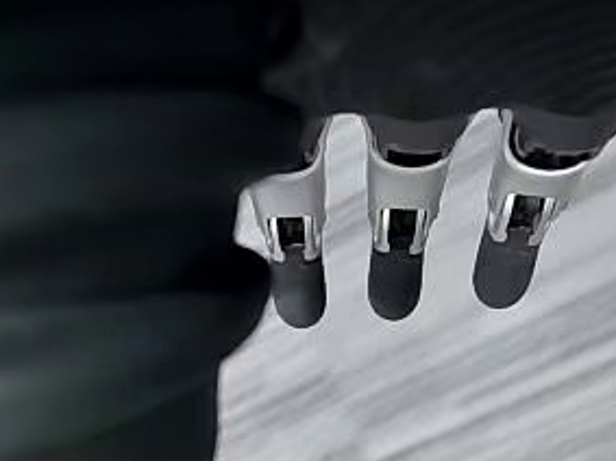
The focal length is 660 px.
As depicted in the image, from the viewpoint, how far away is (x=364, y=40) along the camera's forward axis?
0.075m

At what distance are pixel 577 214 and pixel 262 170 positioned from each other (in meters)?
0.558

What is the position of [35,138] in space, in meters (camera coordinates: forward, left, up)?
(0.049, 0.019, 0.006)

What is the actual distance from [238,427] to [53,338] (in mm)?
619

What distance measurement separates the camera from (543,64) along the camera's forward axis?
83 millimetres

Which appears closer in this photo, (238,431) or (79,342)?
(79,342)

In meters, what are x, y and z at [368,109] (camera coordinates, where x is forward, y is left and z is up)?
(0.092, -0.008, 0.016)

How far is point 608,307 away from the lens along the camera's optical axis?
54.1cm

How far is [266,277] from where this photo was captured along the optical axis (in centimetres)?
6.7

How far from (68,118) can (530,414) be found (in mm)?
560

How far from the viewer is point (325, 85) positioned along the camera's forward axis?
75 millimetres

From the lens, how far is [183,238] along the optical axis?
5.7 centimetres

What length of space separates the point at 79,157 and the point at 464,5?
42 millimetres

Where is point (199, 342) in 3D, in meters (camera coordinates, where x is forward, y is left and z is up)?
(0.060, 0.010, -0.010)

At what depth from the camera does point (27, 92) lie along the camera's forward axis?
0.158ft

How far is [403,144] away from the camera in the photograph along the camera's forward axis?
13.0 cm

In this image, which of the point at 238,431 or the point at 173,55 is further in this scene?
the point at 238,431

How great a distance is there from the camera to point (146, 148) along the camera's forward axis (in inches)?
2.08

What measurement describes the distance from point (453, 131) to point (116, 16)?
8.4cm

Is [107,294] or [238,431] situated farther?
[238,431]
